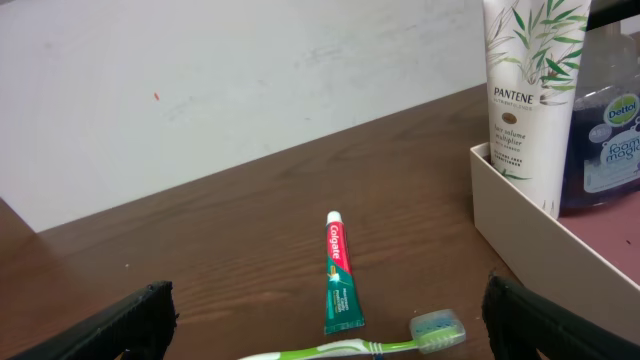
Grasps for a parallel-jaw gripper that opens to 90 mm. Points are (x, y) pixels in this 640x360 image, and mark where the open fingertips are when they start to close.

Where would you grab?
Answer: [[320, 270], [361, 262]]

